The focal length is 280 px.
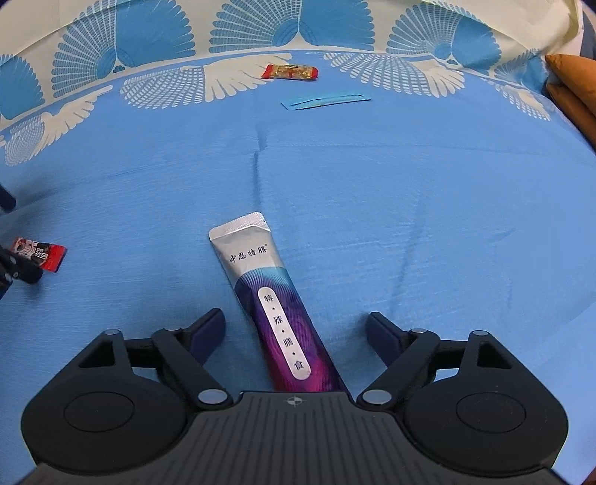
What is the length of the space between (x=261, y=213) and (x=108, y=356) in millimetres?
134

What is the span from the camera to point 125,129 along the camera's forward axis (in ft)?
0.853

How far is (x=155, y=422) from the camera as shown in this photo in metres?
0.044

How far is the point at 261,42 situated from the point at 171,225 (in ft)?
1.166

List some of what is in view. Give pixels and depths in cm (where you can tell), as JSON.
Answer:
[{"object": "orange cushion", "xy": [574, 90]}, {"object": "bedspread", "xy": [410, 187], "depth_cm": 20.8}, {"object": "orange-red wrapped snack", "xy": [291, 72], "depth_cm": 30.9}, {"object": "thin blue strip", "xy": [324, 101], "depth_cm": 27.8}, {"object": "snack bar", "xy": [39, 254]}]

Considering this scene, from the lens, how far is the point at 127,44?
293 mm

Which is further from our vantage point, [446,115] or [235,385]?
[446,115]

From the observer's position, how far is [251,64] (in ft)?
1.101

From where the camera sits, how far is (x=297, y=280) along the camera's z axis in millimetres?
166

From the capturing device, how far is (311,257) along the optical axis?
6.84 inches

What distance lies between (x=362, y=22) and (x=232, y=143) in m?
0.349

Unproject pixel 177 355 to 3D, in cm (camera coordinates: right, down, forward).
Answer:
(-3.5, 3.2, 7.4)

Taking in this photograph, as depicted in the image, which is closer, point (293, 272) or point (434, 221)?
point (293, 272)

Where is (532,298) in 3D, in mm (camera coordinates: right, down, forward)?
(179, 37, 152)

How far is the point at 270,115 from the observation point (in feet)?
0.855

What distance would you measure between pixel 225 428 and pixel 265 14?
486 mm

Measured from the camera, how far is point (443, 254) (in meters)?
0.174

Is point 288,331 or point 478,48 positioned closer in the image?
point 288,331
